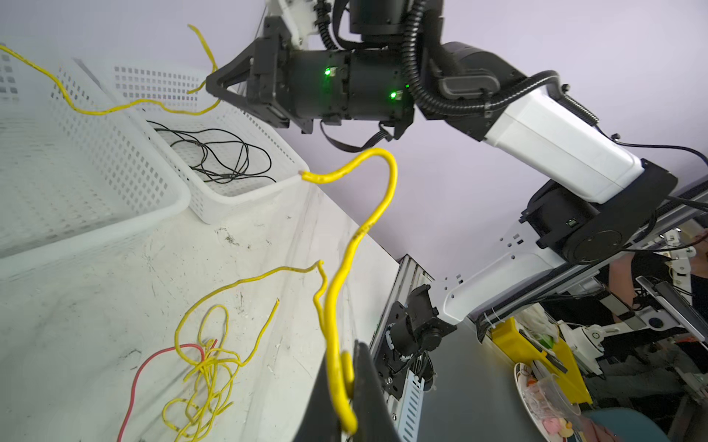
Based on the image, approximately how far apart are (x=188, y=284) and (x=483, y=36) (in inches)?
28.77

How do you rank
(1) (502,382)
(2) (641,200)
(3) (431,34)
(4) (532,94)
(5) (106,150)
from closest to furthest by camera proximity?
(3) (431,34) → (4) (532,94) → (2) (641,200) → (5) (106,150) → (1) (502,382)

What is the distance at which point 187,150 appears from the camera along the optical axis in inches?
20.77

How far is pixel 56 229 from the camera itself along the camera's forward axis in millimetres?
317

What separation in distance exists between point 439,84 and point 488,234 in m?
0.606

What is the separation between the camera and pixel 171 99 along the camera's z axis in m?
0.549

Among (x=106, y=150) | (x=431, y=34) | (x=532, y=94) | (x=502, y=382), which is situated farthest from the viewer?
(x=502, y=382)

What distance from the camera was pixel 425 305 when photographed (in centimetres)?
45.8

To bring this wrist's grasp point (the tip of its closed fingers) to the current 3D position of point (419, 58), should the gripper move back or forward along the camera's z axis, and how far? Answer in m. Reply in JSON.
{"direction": "forward", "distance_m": 0.107}

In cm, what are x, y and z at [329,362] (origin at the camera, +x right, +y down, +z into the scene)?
(-0.5, 4.0, 7.3)

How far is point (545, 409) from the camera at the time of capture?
2.108ft

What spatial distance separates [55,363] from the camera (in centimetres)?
25.2

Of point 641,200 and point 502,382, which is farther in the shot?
point 502,382

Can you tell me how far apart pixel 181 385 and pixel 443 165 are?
0.673 m

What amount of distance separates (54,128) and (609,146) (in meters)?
0.733

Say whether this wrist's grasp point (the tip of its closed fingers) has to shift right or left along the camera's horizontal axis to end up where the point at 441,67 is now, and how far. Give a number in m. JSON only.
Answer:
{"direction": "right", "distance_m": 0.075}

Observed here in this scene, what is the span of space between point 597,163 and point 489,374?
60.3cm

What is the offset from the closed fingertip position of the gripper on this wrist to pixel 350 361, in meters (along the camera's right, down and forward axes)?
(0.002, -0.006, -0.011)

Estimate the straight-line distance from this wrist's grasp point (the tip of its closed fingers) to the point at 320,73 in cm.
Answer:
20.8

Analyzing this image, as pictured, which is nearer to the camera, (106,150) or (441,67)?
(441,67)

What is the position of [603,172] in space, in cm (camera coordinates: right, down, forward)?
(26.4, -4.3, 25.6)

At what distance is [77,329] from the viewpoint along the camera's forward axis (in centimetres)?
27.6

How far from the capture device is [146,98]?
51.0cm

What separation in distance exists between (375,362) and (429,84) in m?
0.448

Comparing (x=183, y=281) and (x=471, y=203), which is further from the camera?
(x=471, y=203)

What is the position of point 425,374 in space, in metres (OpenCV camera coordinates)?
(0.164, 0.308, 0.524)

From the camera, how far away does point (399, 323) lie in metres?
0.511
